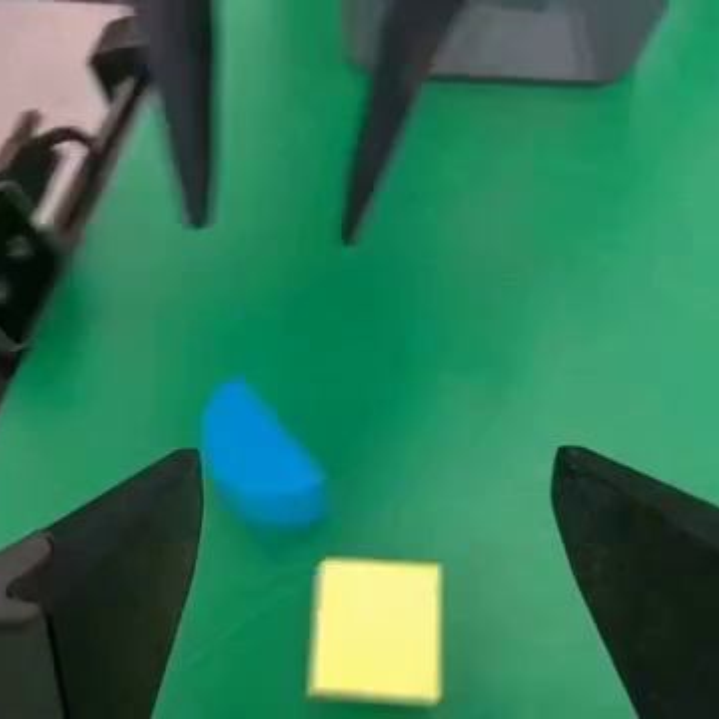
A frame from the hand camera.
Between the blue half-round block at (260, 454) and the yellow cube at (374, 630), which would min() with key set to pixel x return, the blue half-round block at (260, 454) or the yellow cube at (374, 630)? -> the blue half-round block
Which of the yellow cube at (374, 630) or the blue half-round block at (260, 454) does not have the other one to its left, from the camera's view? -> the blue half-round block
